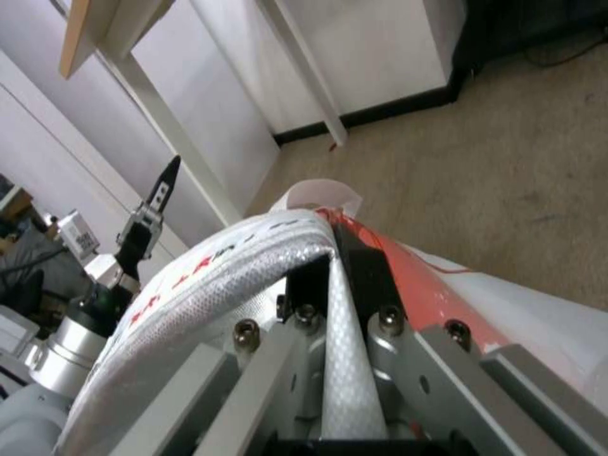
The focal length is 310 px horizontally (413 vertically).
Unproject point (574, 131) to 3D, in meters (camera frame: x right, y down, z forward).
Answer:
(0.613, -0.168, 0.692)

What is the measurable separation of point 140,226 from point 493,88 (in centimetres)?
98.8

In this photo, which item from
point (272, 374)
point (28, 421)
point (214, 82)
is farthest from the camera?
point (214, 82)

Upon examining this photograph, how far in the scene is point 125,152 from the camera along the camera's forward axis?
47.35 inches

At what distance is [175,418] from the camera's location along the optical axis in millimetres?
65

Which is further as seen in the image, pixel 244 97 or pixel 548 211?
pixel 244 97

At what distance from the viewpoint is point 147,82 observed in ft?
2.550

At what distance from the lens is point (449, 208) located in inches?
31.22

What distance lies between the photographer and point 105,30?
2.048 ft

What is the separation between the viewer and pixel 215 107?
139.4cm

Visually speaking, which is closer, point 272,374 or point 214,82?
point 272,374

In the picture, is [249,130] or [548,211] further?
[249,130]

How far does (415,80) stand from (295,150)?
2.171 ft

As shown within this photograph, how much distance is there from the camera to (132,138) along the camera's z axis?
1210 mm

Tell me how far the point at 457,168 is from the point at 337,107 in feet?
1.897

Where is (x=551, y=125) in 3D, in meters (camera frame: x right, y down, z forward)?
(0.597, -0.190, 0.738)

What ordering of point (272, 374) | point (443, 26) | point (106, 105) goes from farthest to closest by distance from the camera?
point (106, 105) → point (443, 26) → point (272, 374)

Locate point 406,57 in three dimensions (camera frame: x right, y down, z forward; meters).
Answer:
(0.328, -0.415, 0.987)

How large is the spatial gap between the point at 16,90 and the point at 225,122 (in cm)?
72.7

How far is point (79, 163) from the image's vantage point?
95.5 centimetres

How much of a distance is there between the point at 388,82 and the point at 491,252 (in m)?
0.606

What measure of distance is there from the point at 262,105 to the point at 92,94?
2.338ft

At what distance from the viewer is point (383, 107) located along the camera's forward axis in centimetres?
115.5
